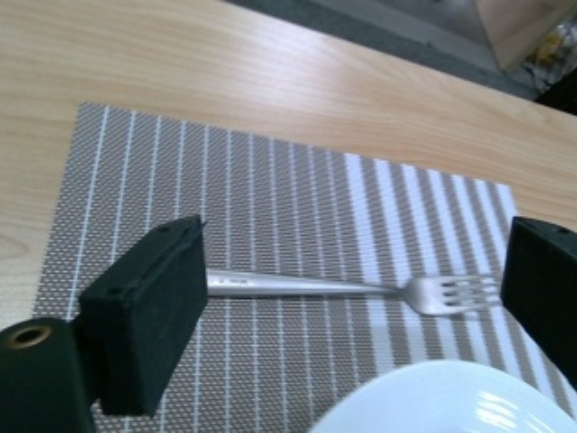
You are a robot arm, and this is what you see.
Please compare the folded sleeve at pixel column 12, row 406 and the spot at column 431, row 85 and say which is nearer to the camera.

no folded sleeve in this image

